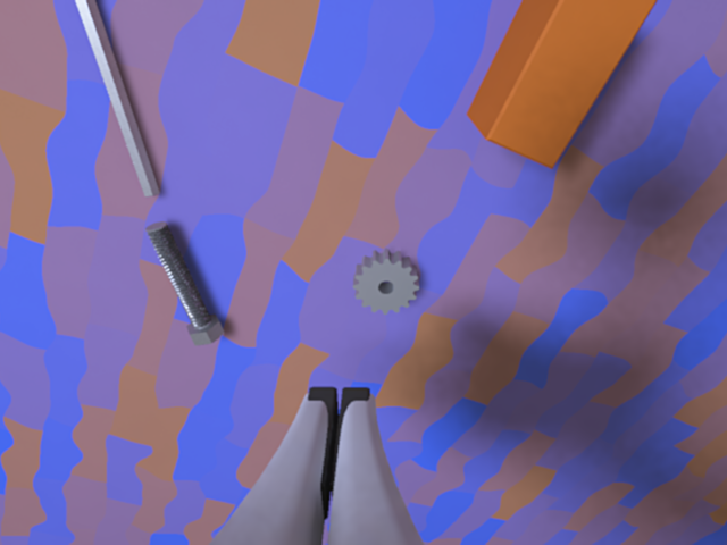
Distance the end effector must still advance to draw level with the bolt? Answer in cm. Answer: 7.6
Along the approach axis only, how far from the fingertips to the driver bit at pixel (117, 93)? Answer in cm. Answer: 8.1
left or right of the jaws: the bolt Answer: left
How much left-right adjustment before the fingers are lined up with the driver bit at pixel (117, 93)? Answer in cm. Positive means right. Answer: -7.5
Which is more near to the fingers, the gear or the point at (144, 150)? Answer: gear
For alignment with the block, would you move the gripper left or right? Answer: right
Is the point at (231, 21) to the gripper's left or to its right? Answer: left
